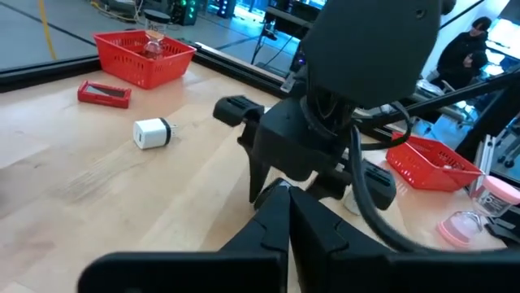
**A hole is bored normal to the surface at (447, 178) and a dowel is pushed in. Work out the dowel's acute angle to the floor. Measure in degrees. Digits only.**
1

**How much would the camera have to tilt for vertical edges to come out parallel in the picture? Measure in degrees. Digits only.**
30

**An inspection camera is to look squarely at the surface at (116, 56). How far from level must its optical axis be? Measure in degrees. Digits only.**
11

